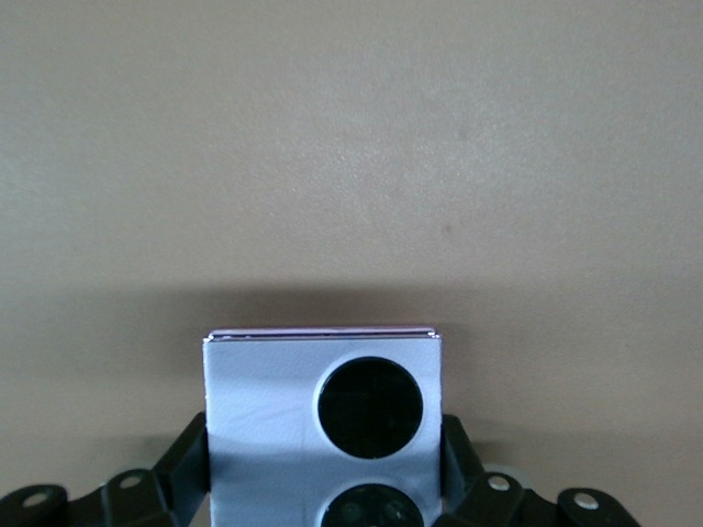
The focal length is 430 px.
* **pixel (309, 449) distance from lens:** 13.1 cm
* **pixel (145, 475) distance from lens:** 11.1 cm
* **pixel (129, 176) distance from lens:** 14.3 cm
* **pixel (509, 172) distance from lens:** 14.1 cm
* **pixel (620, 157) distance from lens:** 14.0 cm
